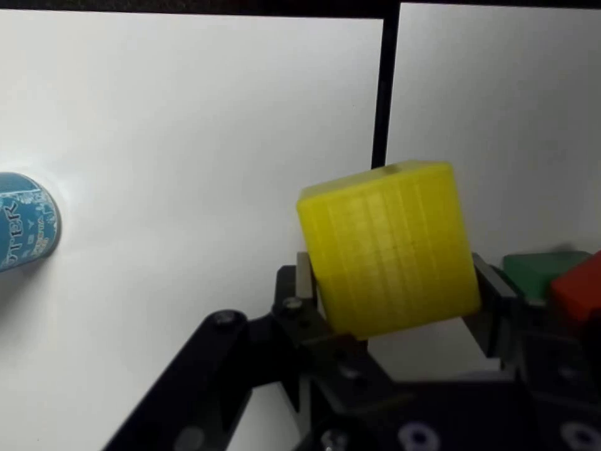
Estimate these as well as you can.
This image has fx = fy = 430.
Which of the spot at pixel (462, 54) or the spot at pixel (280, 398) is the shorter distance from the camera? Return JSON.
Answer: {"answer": "spot at pixel (462, 54)"}
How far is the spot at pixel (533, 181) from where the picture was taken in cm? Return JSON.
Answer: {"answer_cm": 26.5}
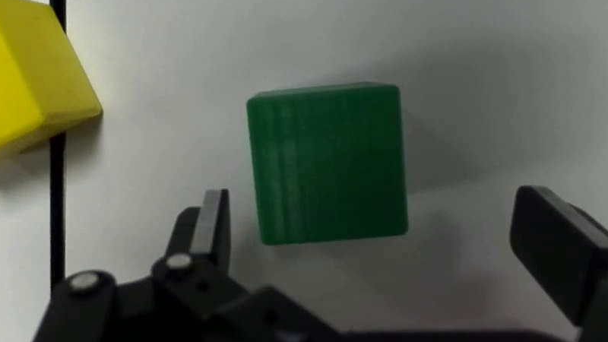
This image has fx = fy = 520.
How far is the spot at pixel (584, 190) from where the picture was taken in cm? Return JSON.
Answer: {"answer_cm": 22.4}
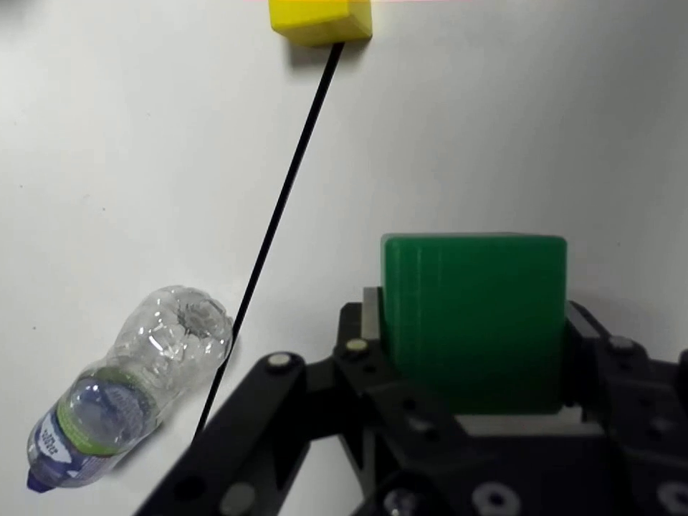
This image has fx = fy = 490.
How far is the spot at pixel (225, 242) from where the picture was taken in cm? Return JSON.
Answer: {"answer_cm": 38.4}
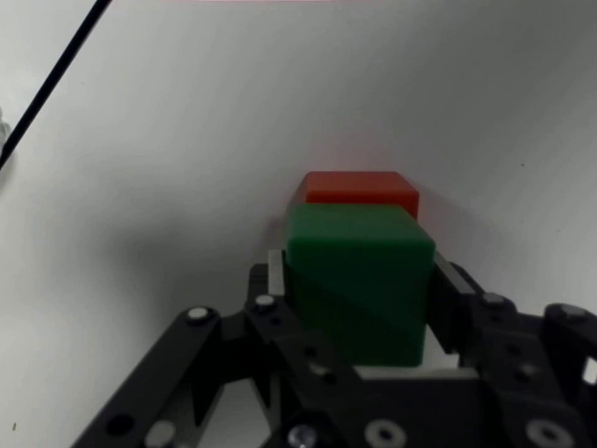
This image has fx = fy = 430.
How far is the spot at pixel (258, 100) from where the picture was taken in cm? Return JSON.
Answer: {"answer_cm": 22.6}
